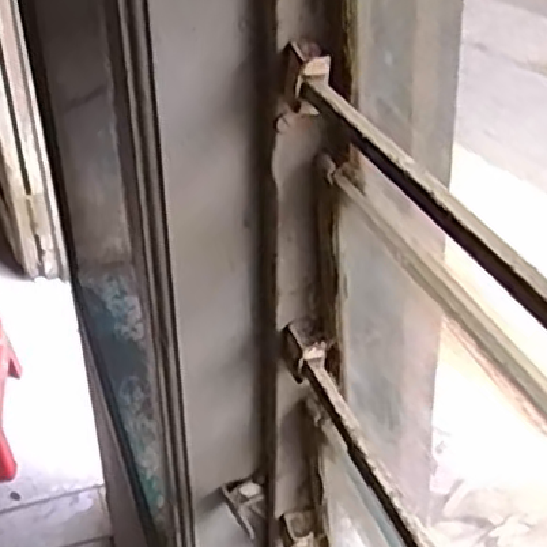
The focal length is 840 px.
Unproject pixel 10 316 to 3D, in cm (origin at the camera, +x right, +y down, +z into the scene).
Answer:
(-61.2, 10.0, 190.9)

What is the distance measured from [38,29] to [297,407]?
0.619 m

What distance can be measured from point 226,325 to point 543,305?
0.765ft

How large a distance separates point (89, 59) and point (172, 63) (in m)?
0.619

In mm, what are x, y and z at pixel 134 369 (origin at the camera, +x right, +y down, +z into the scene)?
(-153, 105, 905)

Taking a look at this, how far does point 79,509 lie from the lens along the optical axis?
1.428 metres

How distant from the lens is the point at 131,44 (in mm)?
342

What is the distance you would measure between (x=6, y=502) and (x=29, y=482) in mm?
54

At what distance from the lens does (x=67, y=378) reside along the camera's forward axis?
6.249 ft

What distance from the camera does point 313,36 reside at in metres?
0.344

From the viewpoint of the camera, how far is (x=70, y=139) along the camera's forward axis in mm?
993

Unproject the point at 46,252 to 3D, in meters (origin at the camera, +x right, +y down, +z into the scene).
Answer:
(-0.519, -0.048, 1.891)

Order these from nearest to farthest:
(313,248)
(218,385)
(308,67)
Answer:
1. (308,67)
2. (313,248)
3. (218,385)

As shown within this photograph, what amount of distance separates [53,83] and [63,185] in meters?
0.134

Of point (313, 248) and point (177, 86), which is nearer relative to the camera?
point (177, 86)

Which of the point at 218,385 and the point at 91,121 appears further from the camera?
the point at 91,121

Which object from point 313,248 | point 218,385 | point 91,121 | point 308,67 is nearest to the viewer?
point 308,67

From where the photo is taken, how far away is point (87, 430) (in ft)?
6.116

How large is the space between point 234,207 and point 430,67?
134 millimetres

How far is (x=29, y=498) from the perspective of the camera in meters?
1.439

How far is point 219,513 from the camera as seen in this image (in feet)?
1.615

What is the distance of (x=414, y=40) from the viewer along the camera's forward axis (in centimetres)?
43.7
